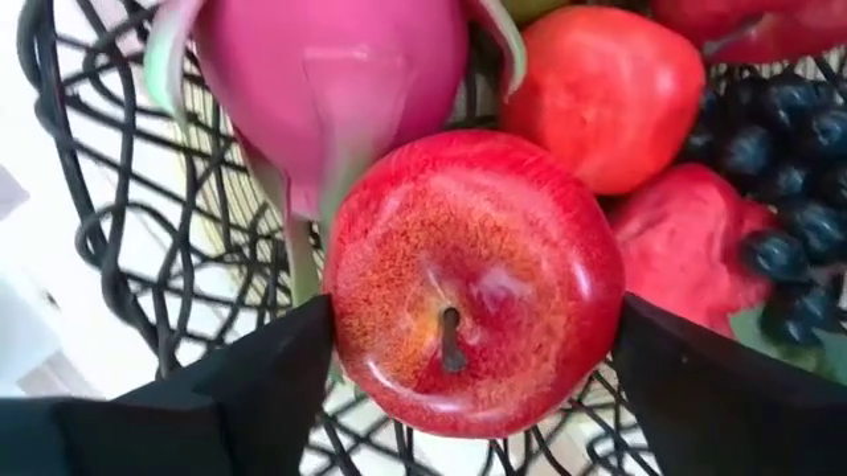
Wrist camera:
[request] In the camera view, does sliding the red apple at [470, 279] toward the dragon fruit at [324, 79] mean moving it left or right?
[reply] left
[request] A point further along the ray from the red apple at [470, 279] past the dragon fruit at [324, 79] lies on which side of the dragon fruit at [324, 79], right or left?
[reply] left
